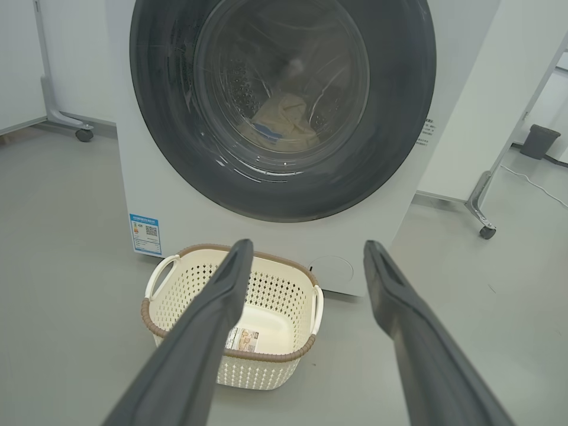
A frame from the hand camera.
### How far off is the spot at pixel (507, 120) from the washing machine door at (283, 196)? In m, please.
1.053 metres

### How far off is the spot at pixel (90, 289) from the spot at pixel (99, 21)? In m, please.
0.891 metres

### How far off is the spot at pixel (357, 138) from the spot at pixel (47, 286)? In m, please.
0.681 metres

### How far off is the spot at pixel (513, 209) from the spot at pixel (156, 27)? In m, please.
1.737 metres

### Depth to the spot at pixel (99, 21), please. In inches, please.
37.7 inches

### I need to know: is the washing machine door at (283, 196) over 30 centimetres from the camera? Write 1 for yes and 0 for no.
1

